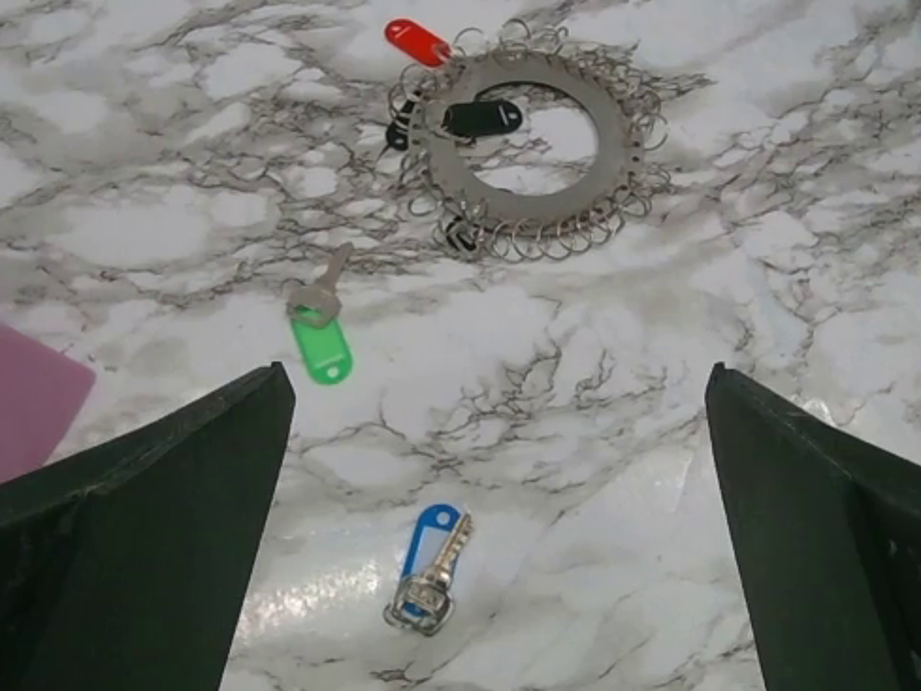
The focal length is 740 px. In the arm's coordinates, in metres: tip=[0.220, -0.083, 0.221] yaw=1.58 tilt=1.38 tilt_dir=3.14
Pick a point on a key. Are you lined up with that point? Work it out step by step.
Key: at (311, 305)
Where the gripper would land if lowered vertically: (486, 561)
Gap right in the image ≈ -0.094 m
Gap up in the image ≈ 0.124 m
Image right, in the arm's axes = (cos(yaw), sin(yaw)) = (cos(1.58), sin(1.58)) = (-0.009, 1.000)
Image up, in the arm's axes = (-sin(yaw), cos(yaw)) = (-1.000, -0.009)
Move = gap right · image right + gap up · image up = -0.094 · (-0.009, 1.000) + 0.124 · (-1.000, -0.009) = (-0.123, -0.095) m
Goal = tip + move = (0.220, -0.083) + (-0.123, -0.095) = (0.097, -0.178) m
Distance to move = √((-0.123)² + (-0.095)²) = 0.155 m
Lined up (within 0.02 m)? 0.155 ≥ 0.02, so no
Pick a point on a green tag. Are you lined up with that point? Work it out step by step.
Green tag: at (324, 347)
Where the gripper would land if lowered vertically: (486, 561)
Gap right in the image ≈ -0.085 m
Gap up in the image ≈ 0.102 m
Image right, in the arm's axes = (cos(yaw), sin(yaw)) = (cos(1.58), sin(1.58)) = (-0.009, 1.000)
Image up, in the arm's axes = (-sin(yaw), cos(yaw)) = (-1.000, -0.009)
Move = gap right · image right + gap up · image up = -0.085 · (-0.009, 1.000) + 0.102 · (-1.000, -0.009) = (-0.101, -0.086) m
Goal = tip + move = (0.220, -0.083) + (-0.101, -0.086) = (0.119, -0.169) m
Distance to move = √((-0.101)² + (-0.086)²) = 0.133 m
Lined up (within 0.02 m)? 0.133 ≥ 0.02, so no
